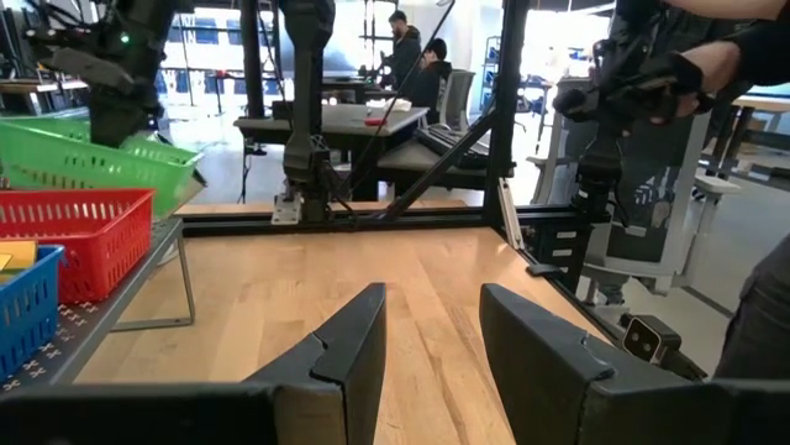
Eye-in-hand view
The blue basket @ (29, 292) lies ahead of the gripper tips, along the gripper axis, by 4 inches.
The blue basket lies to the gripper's left.
